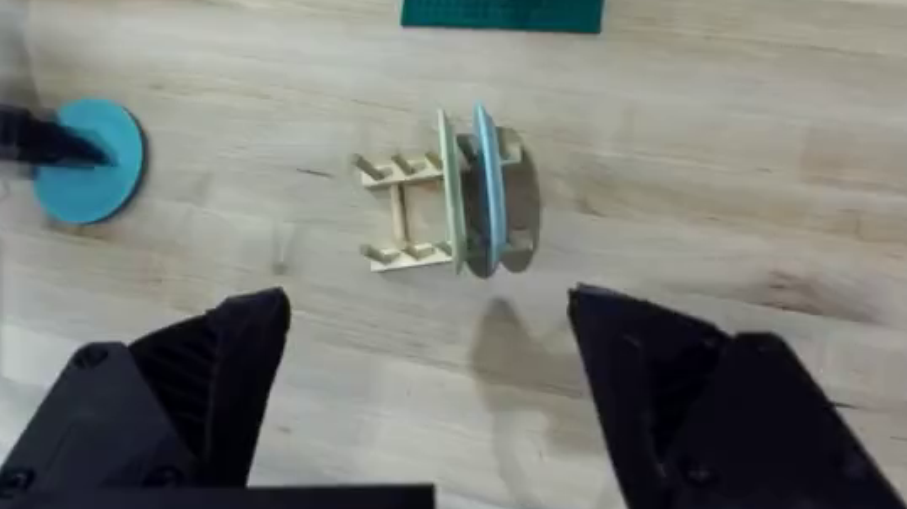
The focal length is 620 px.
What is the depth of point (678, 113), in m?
0.458
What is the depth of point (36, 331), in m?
0.555
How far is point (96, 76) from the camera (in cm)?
57.1
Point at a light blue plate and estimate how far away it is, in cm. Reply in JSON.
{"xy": [83, 192], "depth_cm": 55.4}
